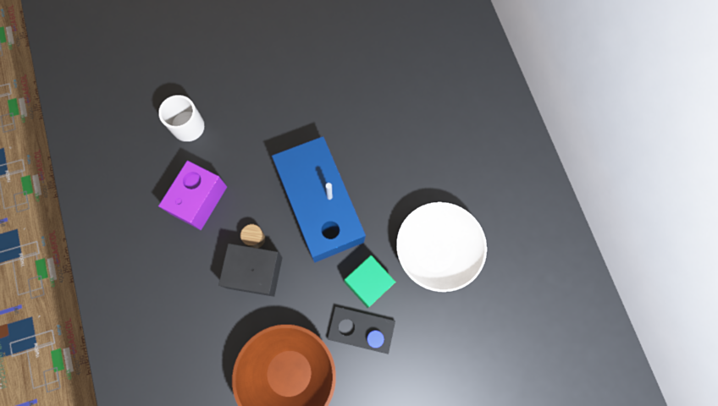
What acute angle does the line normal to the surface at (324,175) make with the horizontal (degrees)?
90
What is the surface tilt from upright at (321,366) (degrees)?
31
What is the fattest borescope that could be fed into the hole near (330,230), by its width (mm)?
30
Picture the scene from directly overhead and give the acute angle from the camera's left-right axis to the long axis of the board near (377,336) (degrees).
13
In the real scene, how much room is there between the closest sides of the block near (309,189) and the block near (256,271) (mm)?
47
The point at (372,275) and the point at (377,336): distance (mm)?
99
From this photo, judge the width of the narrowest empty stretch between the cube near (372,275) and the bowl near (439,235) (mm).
22
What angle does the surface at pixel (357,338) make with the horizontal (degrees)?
0
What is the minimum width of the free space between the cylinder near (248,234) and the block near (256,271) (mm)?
7
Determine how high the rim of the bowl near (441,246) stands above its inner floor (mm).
61
